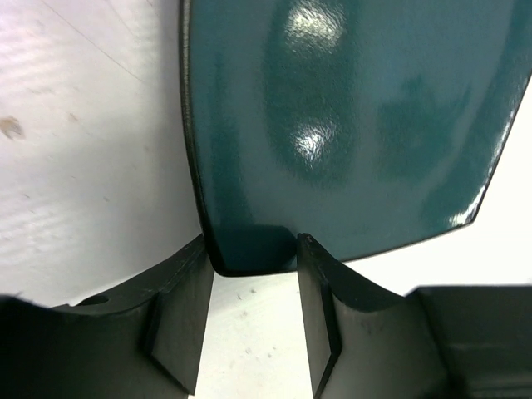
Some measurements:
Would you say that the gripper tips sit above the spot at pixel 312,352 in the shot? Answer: yes
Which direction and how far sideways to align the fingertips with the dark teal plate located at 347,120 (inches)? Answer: right: 1.6 inches
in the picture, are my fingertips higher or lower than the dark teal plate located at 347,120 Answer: lower
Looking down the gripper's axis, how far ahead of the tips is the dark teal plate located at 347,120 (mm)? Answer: approximately 37 millimetres
